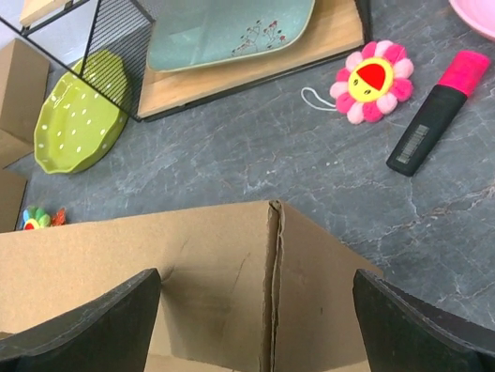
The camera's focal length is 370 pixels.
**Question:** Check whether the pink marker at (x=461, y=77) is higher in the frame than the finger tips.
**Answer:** Yes.

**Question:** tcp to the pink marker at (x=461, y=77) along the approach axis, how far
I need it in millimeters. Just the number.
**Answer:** 183

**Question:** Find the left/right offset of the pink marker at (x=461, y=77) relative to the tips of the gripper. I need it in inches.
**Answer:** 6.1 right

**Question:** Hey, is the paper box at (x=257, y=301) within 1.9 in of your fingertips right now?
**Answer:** Yes.

